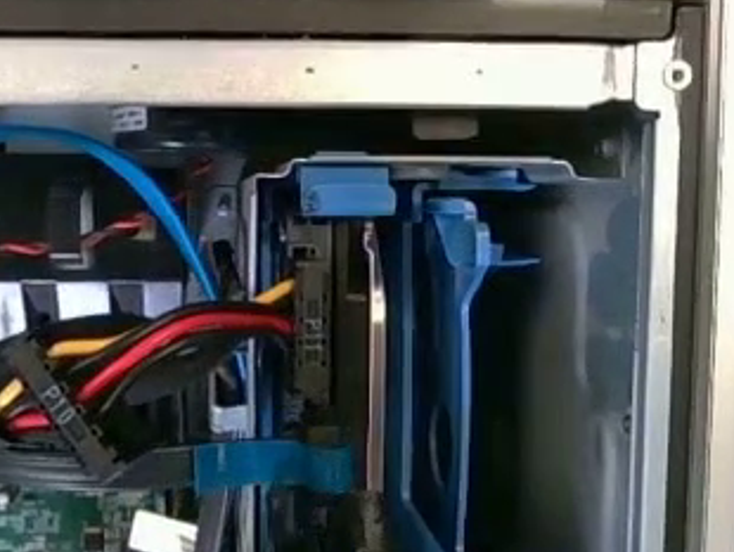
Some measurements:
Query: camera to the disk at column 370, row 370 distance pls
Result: 7.0 inches
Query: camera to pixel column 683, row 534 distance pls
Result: 6.8 inches
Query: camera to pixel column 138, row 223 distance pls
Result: 8.4 inches
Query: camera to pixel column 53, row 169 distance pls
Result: 8.2 inches
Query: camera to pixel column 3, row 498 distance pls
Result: 11.5 inches
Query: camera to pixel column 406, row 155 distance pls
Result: 6.9 inches
